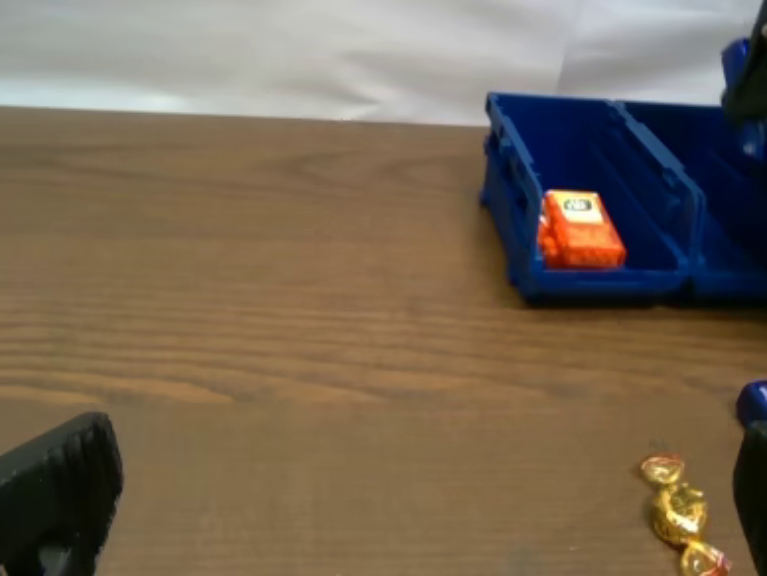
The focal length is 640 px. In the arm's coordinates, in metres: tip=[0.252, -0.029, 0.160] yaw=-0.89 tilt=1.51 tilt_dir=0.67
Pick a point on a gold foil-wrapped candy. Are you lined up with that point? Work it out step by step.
Gold foil-wrapped candy: pixel (679, 505)
Spot straight below the gripper: below the image
Offset right in the image: about 0.125 m
Offset up in the image: about 0.120 m
Image right, in the arm's axes = (cos(yaw), sin(yaw)) = (cos(-0.89), sin(-0.89)) = (0.629, -0.777)
Image up, in the arm's axes = (-sin(yaw), cos(yaw)) = (0.777, 0.629)
Move = offset right * image right + offset up * image up = 0.125 * (0.629, -0.777) + 0.120 * (0.777, 0.629) = (0.172, -0.022) m
Goal = tip + move = (0.252, -0.029) + (0.172, -0.022) = (0.424, -0.051) m
Distance to move = sqrt(0.172^2 + (-0.022)^2) = 0.173 m
Lined up (within 0.02 m)? 0.173 >= 0.02, so no
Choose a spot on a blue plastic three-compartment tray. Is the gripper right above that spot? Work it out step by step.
Blue plastic three-compartment tray: pixel (750, 239)
Spot straight below the gripper: below the image
Offset right in the image: about 0.239 m
Offset up in the image: about 0.341 m
Image right, in the arm's axes = (cos(yaw), sin(yaw)) = (cos(-0.89), sin(-0.89)) = (0.629, -0.777)
Image up, in the arm's axes = (-sin(yaw), cos(yaw)) = (0.777, 0.629)
Move = offset right * image right + offset up * image up = 0.239 * (0.629, -0.777) + 0.341 * (0.777, 0.629) = (0.415, 0.029) m
Goal = tip + move = (0.252, -0.029) + (0.415, 0.029) = (0.667, 0.000) m
Distance to move = sqrt(0.415^2 + 0.029^2) = 0.416 m
Lined up (within 0.02 m)? 0.416 >= 0.02, so no
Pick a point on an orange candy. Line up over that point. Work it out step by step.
Orange candy: pixel (582, 243)
Spot straight below the gripper: below the image
Offset right in the image: about 0.097 m
Offset up in the image: about 0.266 m
Image right, in the arm's axes = (cos(yaw), sin(yaw)) = (cos(-0.89), sin(-0.89)) = (0.629, -0.777)
Image up, in the arm's axes = (-sin(yaw), cos(yaw)) = (0.777, 0.629)
Move = offset right * image right + offset up * image up = 0.097 * (0.629, -0.777) + 0.266 * (0.777, 0.629) = (0.268, 0.092) m
Goal = tip + move = (0.252, -0.029) + (0.268, 0.092) = (0.520, 0.063) m
Distance to move = sqrt(0.268^2 + 0.092^2) = 0.283 m
Lined up before the move (within 0.02 m)? 0.283 >= 0.02, so no
